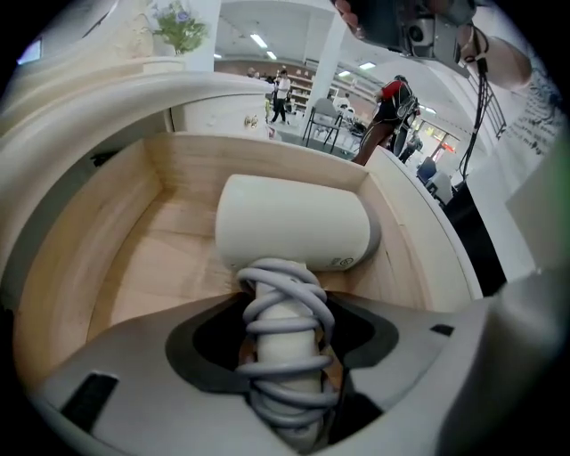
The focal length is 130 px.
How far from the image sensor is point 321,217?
82 millimetres

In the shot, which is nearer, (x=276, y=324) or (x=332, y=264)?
(x=276, y=324)

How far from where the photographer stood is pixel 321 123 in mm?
1717

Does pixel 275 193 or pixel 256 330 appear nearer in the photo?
pixel 256 330

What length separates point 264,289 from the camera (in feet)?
0.23

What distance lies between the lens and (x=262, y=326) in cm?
6.2

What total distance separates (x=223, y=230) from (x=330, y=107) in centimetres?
250.2

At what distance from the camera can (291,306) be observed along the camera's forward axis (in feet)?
0.22

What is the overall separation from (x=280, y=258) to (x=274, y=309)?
1.22 inches

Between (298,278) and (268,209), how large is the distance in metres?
0.04

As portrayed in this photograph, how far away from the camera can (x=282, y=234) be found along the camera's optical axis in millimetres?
80

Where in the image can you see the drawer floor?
(159, 267)

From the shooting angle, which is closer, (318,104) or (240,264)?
(240,264)

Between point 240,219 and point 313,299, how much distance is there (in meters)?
0.06

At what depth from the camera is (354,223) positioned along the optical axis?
0.279 ft

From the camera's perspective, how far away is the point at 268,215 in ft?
0.26

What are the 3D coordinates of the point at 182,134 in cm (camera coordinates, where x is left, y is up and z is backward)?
(10.0, 9.2, -9.7)

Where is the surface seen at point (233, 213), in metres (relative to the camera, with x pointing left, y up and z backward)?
(0.030, 0.009, -0.076)
